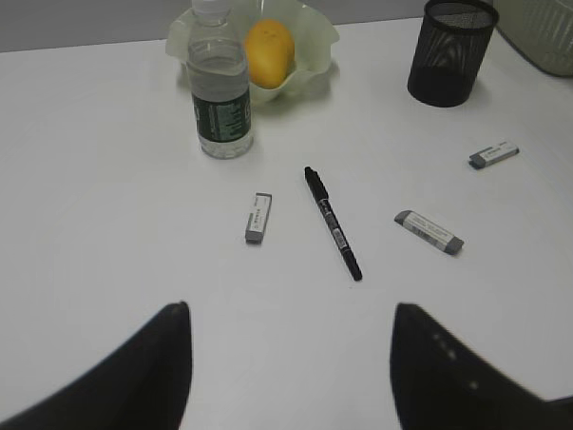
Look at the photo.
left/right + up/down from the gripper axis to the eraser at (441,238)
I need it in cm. right by 14.3 centimeters / down by 10.4 centimeters
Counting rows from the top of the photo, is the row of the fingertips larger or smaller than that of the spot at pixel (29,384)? smaller
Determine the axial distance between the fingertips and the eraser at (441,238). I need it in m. 0.289 meters
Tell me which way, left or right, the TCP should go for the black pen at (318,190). right
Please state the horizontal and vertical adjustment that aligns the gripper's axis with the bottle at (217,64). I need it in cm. left by 6.2 centimeters / up by 4.4 centimeters
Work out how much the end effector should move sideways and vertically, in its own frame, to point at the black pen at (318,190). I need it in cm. right by 3.4 centimeters / down by 7.5 centimeters
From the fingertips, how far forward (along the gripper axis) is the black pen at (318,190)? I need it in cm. 34.1 centimeters
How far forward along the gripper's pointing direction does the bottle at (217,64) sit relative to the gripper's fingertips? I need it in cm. 35.1 centimeters
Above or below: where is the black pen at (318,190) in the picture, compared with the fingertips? above
